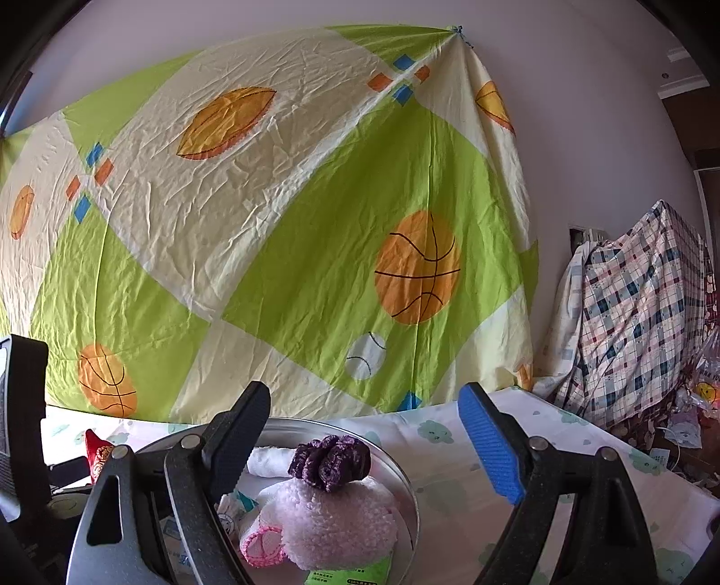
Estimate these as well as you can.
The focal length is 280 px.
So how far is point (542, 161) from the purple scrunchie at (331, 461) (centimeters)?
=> 63.2
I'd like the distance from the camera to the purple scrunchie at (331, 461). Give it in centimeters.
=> 15.5
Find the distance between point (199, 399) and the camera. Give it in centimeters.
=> 36.4
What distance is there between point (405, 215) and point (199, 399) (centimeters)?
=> 42.3
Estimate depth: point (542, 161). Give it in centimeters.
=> 42.8
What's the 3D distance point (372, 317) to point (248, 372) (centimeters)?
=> 20.2
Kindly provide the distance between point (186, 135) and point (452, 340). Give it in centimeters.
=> 52.0
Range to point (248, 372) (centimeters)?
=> 37.7
